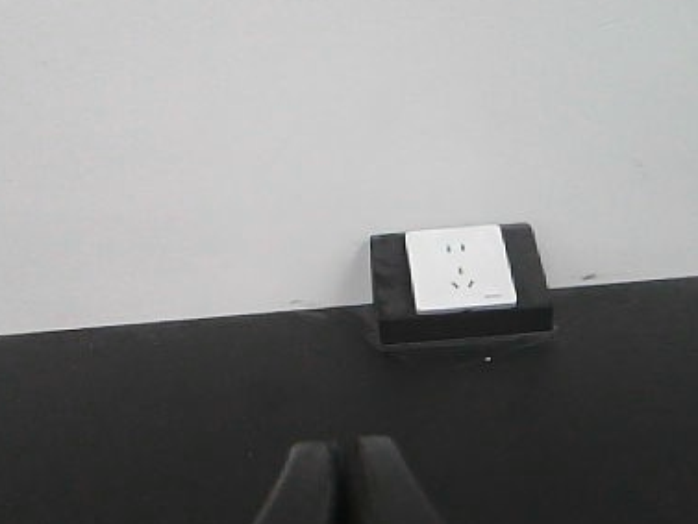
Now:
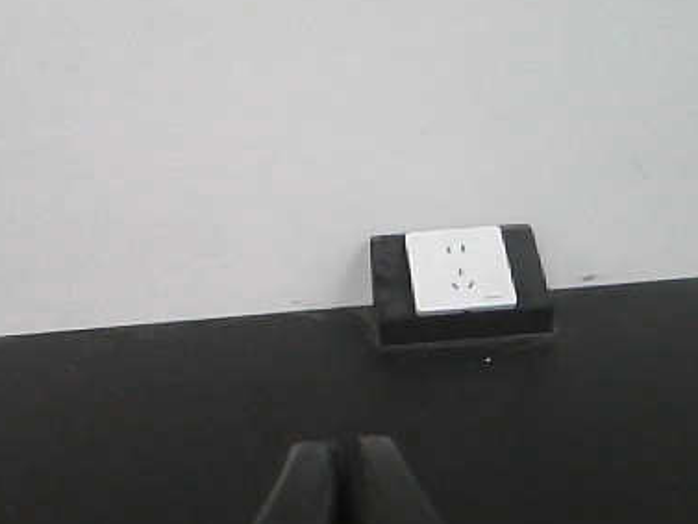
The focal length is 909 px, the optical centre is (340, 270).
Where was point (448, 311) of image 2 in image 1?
[448, 311]
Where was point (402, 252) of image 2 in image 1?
[402, 251]
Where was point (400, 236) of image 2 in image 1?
[400, 235]
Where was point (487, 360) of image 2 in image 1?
[487, 359]
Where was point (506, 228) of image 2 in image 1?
[506, 227]
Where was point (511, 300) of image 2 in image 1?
[511, 299]
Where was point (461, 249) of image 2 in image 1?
[461, 247]
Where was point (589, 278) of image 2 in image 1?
[589, 277]
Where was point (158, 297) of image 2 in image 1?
[157, 296]
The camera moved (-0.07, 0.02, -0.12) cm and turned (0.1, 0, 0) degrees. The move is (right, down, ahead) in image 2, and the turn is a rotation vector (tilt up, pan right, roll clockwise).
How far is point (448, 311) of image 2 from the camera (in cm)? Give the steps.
Same point in image 1: (448, 311)
Lens distortion: small
Corrected for the turn = (448, 311) rotated by (-0.1, 0, 0) degrees = (448, 313)
Parallax in y = 313 − 311 = 2 px, too small to triangulate
Depth by eye ≈ 75.8 cm
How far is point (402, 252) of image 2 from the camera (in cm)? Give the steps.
Same point in image 1: (402, 251)
Lens distortion: small
Corrected for the turn = (402, 251) rotated by (-0.1, 0, 0) degrees = (402, 253)
Parallax in y = 253 − 252 = 1 px, too small to triangulate
Depth by eye ≈ 80.2 cm
